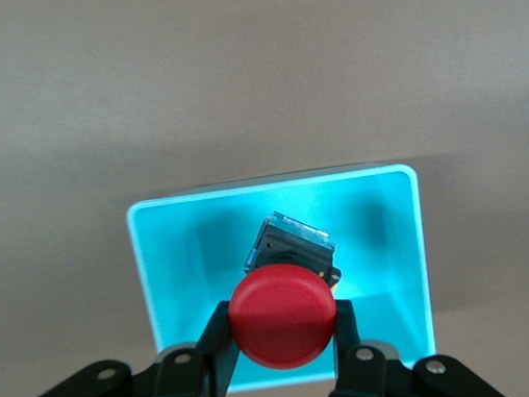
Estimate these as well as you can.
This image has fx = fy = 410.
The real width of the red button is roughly 3.8 centimetres.
